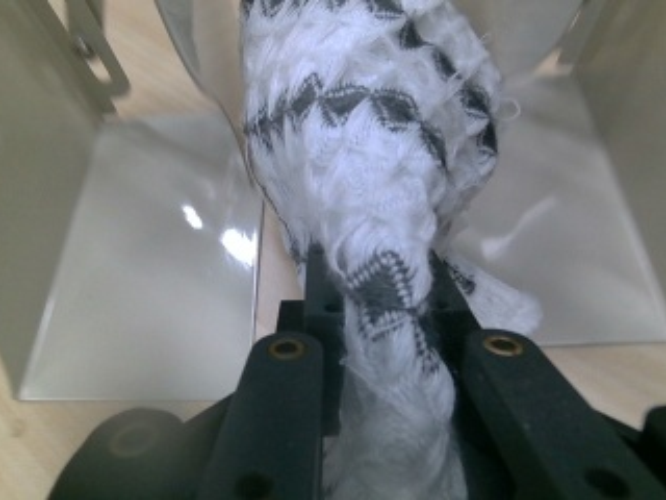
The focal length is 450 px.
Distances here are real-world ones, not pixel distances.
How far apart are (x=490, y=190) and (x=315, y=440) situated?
163 millimetres

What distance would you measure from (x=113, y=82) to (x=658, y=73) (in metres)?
0.23

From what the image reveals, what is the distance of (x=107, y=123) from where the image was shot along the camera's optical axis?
22.4 cm

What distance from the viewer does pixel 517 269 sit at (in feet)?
0.58

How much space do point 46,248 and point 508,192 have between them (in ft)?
0.63

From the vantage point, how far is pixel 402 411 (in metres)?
0.07

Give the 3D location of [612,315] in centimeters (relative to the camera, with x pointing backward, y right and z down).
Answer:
(-16.6, 10.2, 2.4)

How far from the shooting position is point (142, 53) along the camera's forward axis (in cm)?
25.0

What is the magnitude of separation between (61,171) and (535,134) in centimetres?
21.2

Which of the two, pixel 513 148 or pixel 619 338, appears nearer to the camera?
pixel 619 338

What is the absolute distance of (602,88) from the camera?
20.2 cm

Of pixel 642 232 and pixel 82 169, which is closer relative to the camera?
pixel 642 232

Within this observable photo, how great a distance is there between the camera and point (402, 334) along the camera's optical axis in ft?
0.25

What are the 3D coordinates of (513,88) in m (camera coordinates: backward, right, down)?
(-0.221, 0.088, -0.079)

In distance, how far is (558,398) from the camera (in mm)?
62

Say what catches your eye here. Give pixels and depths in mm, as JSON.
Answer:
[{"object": "rack", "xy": [146, 282], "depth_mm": 182}]

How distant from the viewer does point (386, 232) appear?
0.08 metres

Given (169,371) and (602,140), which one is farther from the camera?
(602,140)
